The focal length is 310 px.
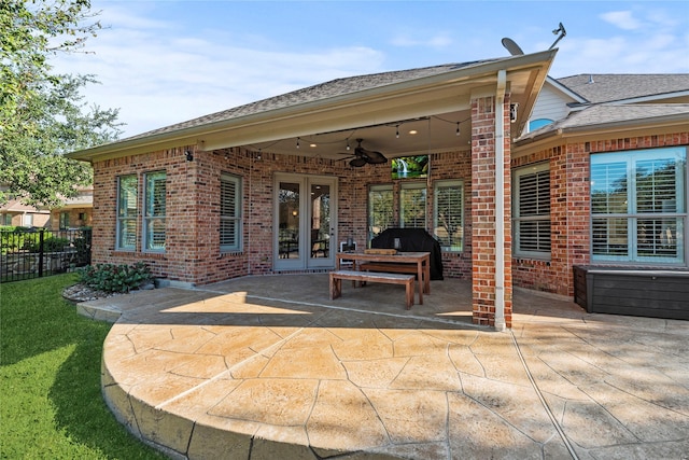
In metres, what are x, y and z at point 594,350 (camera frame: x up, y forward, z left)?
(-1.13, 2.88, -2.34)

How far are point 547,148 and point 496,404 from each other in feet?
15.7

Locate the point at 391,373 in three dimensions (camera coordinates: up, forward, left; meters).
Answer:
(-1.12, 2.41, -0.37)

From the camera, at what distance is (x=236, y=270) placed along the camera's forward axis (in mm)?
6750

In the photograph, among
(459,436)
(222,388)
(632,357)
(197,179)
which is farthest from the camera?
(197,179)

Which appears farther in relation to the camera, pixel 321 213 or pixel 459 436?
pixel 321 213

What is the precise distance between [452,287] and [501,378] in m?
3.66

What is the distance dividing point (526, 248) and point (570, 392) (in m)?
4.17

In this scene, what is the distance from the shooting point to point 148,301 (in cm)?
483

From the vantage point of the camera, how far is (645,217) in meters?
4.61

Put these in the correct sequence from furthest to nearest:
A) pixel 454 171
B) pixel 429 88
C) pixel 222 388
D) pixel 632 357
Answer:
pixel 454 171
pixel 429 88
pixel 632 357
pixel 222 388

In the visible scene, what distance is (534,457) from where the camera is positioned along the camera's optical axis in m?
1.51

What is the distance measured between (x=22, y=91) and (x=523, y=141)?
10.9 meters

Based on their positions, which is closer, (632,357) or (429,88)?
(632,357)

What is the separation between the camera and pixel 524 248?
582 centimetres

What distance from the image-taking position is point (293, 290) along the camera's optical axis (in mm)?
5539

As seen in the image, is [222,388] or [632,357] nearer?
[222,388]

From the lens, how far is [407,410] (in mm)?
1889

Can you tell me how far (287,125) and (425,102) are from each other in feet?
7.25

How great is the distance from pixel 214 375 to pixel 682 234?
20.8ft

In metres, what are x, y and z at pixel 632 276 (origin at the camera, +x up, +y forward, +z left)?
(-0.61, 4.06, -3.80)

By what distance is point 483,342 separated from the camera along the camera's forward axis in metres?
3.07

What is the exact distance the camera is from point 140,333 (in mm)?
3373
